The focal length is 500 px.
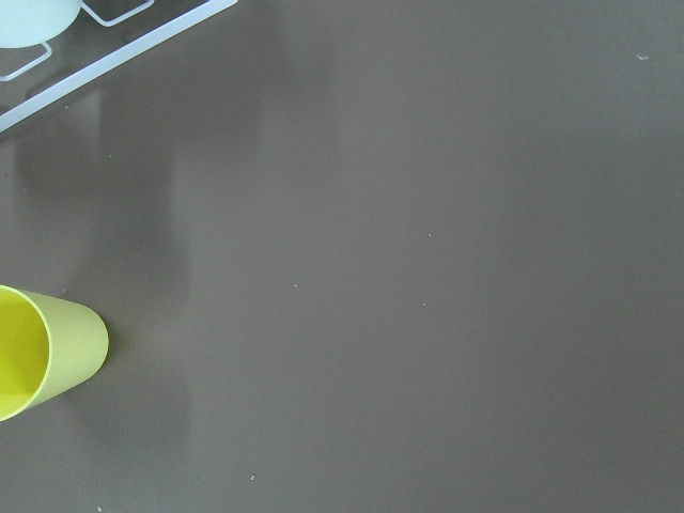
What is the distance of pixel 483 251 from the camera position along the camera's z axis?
346 millimetres

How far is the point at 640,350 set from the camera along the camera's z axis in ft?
1.092

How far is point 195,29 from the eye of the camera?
1.235ft

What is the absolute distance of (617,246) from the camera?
341mm

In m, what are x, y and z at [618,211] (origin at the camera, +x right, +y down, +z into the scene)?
(0.192, -0.033, 0.344)

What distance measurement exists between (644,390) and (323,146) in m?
0.276

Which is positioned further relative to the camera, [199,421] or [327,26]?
[327,26]

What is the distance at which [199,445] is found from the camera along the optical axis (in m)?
0.343

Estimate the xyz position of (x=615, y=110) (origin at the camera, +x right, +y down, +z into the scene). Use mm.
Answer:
(194, -105, 351)

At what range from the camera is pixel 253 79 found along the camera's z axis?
1.212 feet

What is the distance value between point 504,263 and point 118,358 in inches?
11.05

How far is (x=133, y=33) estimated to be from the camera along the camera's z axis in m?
0.377

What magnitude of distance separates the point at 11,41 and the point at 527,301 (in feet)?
1.184

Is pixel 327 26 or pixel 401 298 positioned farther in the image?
pixel 327 26

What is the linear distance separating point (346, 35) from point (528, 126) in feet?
0.488

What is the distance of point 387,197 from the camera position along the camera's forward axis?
354mm

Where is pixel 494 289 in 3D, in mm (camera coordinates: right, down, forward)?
(105, 21, 343)

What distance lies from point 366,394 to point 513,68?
0.255 m

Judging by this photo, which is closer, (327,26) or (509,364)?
(509,364)

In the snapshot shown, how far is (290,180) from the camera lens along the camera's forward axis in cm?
36.0

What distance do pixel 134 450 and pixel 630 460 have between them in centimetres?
33.5
